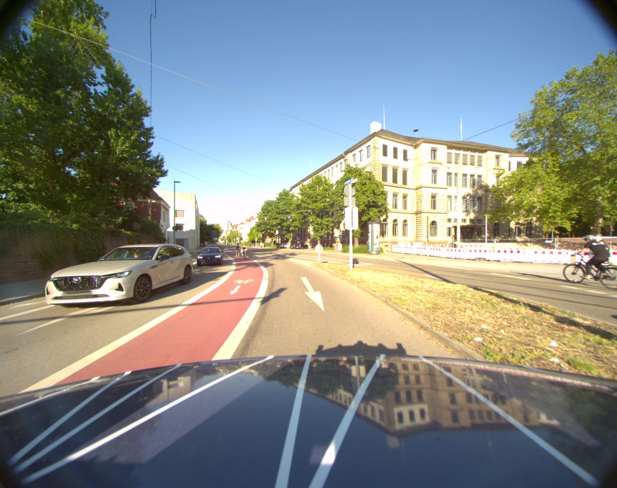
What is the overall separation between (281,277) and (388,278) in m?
4.91

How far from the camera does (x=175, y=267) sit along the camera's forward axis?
809 centimetres

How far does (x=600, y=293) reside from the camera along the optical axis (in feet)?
22.8

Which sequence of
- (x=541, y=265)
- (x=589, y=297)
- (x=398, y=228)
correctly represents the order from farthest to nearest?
1. (x=398, y=228)
2. (x=541, y=265)
3. (x=589, y=297)

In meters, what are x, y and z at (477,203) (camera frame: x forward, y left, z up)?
(41.31, -31.94, 8.09)

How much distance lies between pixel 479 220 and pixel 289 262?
4274 cm

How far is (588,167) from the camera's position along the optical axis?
22368mm

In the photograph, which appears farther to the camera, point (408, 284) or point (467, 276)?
point (467, 276)

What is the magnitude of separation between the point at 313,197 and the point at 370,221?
14.6 metres

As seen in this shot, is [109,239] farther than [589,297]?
Yes

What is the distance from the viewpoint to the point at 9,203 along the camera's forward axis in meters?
16.9

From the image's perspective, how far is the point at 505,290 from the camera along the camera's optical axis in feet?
24.6

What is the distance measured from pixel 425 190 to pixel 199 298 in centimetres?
4061

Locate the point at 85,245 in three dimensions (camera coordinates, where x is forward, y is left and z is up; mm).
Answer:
(12105, 12518, 82)

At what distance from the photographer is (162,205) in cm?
3425

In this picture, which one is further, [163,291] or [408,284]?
[163,291]

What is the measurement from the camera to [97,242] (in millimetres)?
12817

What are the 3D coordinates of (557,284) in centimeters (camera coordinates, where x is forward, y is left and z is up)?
(843, -965, -148)

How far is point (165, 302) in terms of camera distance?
6601mm

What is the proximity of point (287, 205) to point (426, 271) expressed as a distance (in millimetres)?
45517

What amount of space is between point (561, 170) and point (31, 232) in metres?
44.9

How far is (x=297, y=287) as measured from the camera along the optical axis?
8184 millimetres

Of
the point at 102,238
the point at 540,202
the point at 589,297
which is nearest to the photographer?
the point at 589,297
